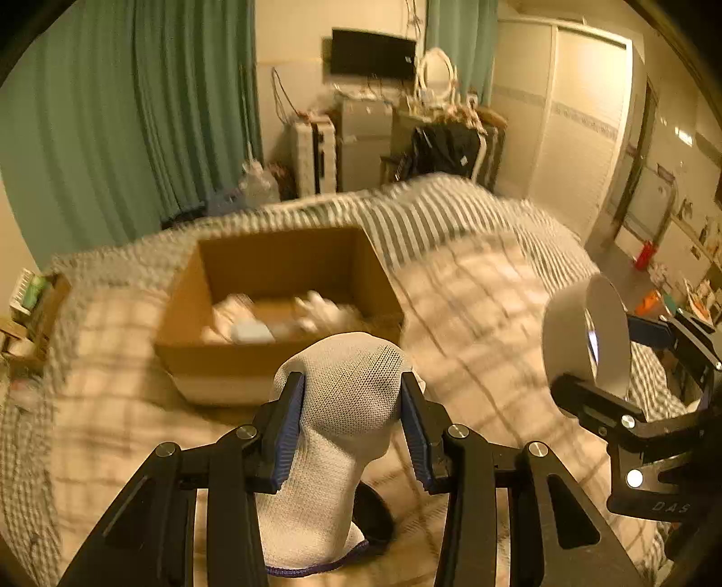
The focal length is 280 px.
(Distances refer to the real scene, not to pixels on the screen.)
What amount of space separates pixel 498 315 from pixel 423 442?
26.7cm

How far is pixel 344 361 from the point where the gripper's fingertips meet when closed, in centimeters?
2.0

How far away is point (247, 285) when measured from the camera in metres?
0.369

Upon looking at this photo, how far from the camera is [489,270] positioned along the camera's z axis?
1.156 feet

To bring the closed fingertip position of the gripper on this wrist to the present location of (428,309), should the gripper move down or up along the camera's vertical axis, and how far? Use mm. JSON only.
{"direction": "up", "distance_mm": 35}

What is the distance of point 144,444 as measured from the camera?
0.595 ft

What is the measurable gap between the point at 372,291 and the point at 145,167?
217.5cm

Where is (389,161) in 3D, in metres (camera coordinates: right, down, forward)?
(0.244, -0.911, 1.534)

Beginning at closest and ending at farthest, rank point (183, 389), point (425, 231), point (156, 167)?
point (183, 389), point (425, 231), point (156, 167)

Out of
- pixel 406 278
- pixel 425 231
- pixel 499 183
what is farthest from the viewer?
pixel 499 183

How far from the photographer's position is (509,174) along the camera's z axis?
217.9cm

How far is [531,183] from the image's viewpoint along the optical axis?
2.001 meters

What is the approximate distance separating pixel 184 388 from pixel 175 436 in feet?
0.162

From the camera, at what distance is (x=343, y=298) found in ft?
1.303

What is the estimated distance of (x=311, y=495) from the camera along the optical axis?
0.090 metres

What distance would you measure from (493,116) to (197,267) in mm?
2771

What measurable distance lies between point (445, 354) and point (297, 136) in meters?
1.802

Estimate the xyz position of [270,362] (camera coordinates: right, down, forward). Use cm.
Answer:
(-6.3, 4.3, 21.3)

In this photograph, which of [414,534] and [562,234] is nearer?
[414,534]

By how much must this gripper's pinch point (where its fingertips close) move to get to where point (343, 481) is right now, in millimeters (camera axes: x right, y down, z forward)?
(-2, 36, -32)

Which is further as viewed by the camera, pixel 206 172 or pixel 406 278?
pixel 206 172

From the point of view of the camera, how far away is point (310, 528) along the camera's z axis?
8.5cm

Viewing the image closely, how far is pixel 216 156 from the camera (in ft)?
5.814

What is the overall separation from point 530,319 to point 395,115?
7.270 ft

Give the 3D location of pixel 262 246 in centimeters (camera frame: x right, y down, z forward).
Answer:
(-11.3, -8.1, 34.1)

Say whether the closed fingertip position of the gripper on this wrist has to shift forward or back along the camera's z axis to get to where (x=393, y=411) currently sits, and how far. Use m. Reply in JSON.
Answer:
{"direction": "back", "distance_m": 0.023}

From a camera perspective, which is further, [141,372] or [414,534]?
[141,372]
